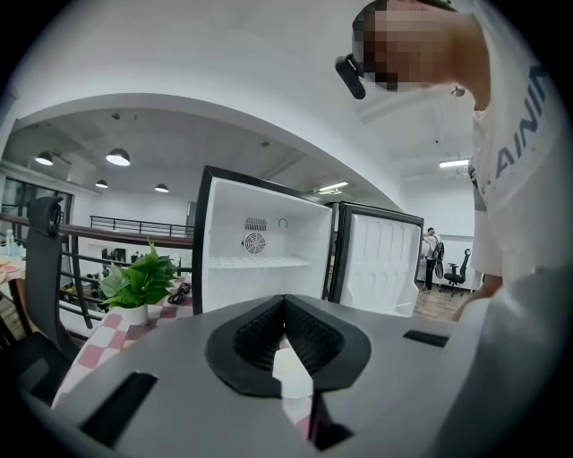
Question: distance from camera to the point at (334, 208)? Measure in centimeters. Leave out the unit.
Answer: 44.8

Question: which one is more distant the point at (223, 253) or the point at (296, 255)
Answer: point at (296, 255)

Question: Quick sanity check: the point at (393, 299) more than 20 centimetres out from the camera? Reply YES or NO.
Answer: YES

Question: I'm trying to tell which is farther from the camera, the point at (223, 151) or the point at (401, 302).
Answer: point at (223, 151)

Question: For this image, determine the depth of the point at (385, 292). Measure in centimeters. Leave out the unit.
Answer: 42.4

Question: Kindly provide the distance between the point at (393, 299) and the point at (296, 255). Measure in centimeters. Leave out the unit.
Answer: 45.5

